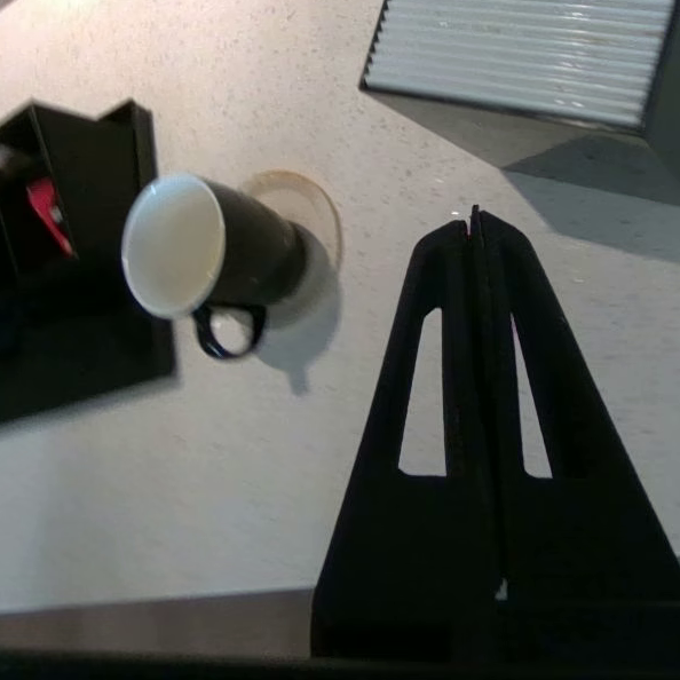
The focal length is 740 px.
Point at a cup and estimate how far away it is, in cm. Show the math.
Pixel: (211, 246)
Edges: (130, 208), (273, 304)
Size in the image = √((273 - 130)² + (304 - 208)²) = 172 px
Actual size ≈ 11.1 cm
Depth = focal length · actual size / size in the image = 740 · 11.1 / 172 = 47.8 cm
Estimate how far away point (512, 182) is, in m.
0.448
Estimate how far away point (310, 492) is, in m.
0.502
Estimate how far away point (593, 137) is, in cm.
29.2
